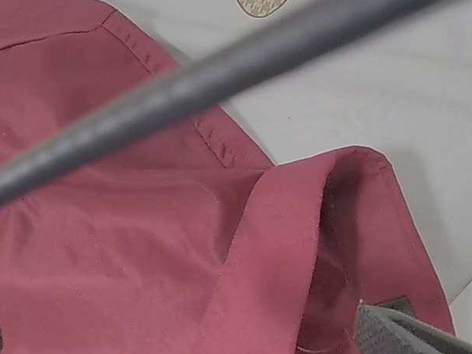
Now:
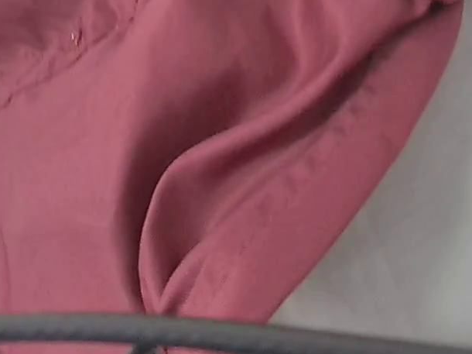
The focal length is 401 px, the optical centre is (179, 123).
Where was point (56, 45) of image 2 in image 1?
[41, 259]
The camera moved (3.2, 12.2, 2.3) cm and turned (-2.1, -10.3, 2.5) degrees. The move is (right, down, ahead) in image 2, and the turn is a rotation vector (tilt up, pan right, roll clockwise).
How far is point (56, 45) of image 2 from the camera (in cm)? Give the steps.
Match in image 1: (41, 259)
Lens distortion: too large to triangulate
Depth by eye ~ 22.3 cm
